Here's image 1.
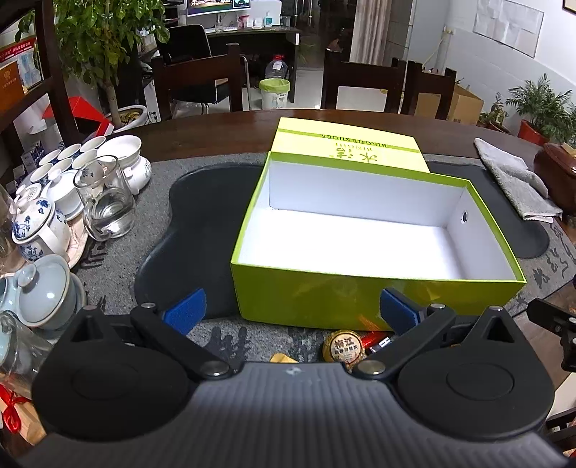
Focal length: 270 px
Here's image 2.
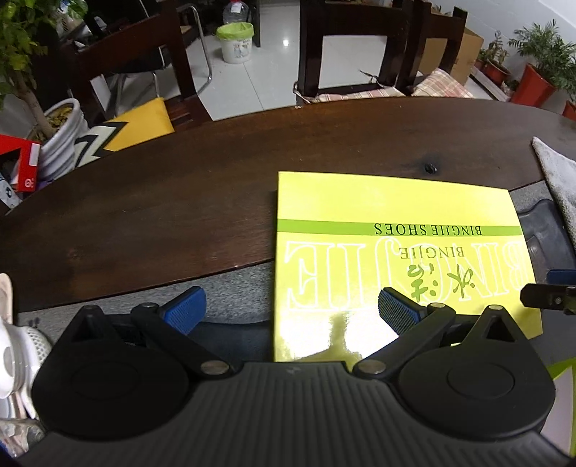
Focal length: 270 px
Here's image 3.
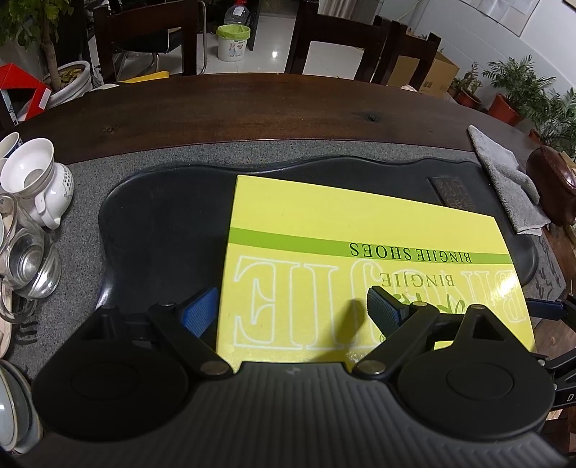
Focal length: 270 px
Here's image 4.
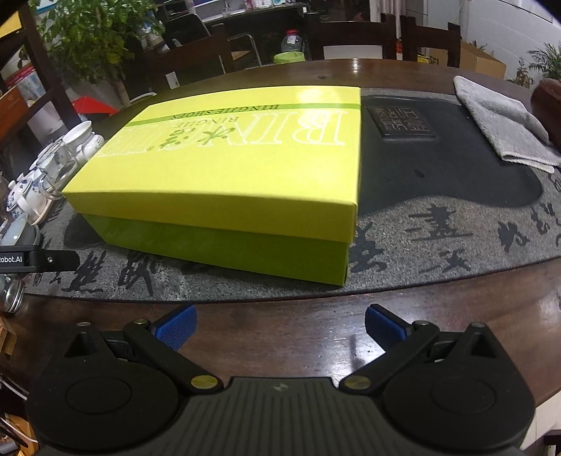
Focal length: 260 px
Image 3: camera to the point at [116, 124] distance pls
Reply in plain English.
32.0 centimeters.

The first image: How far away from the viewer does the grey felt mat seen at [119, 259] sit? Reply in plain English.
Looks like 29.5 centimeters.

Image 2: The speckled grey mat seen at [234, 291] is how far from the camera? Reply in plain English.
22.5 centimeters.

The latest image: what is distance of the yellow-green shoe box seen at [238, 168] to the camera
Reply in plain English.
16.2 centimeters.

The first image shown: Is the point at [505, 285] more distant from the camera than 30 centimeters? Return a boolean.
False

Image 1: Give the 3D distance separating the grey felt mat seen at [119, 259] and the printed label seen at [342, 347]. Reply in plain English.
28.9 centimeters or so.

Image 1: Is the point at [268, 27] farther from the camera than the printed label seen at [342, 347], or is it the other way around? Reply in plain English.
The point at [268, 27], by depth.

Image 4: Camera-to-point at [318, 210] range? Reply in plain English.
14.0 centimeters from the camera.

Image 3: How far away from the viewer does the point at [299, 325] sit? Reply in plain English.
14.5 centimeters, roughly.

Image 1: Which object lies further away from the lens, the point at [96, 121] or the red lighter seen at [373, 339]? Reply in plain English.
The point at [96, 121] lies farther out.

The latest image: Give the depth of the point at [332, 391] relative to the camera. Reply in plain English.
It's 5.3 centimeters away.

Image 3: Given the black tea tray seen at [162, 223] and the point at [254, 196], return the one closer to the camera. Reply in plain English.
I'd say the point at [254, 196].

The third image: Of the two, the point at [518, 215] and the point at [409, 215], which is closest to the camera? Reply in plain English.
It's the point at [409, 215].

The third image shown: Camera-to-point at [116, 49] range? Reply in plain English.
Estimated at 116.7 centimeters.

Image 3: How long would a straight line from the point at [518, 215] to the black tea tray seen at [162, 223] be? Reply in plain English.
62.2 centimeters or so.

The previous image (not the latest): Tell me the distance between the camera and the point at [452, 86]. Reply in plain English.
That's 210.8 centimeters.

